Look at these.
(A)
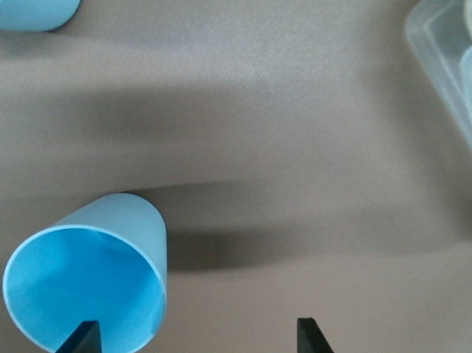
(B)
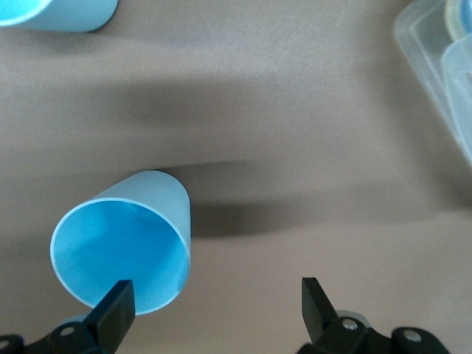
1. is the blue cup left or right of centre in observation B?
left
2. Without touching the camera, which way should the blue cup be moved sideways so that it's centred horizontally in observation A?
right
